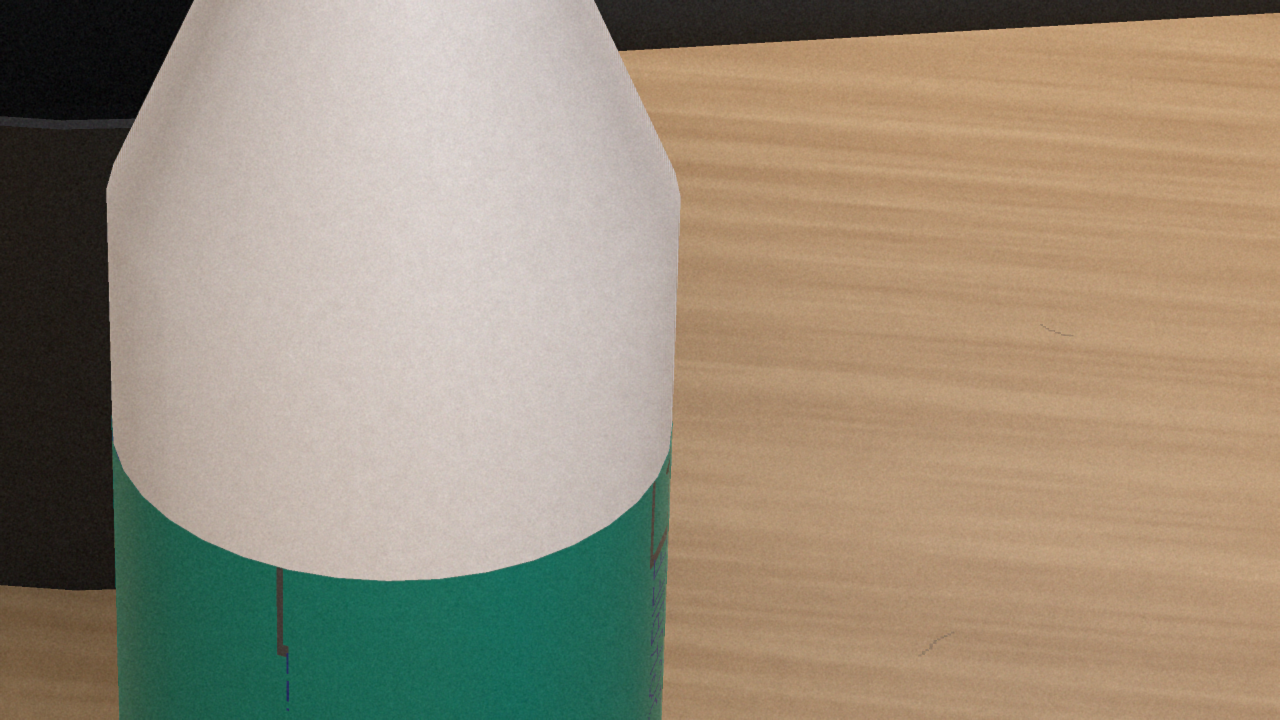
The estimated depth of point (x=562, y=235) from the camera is 73.3 cm.
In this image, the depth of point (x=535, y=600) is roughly 75.5 cm.
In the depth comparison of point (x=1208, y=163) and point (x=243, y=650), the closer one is point (x=243, y=650).
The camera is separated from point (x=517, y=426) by 73.9 cm.
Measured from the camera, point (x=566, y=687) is 76.7 cm away.
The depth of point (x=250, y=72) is 72.8 cm.
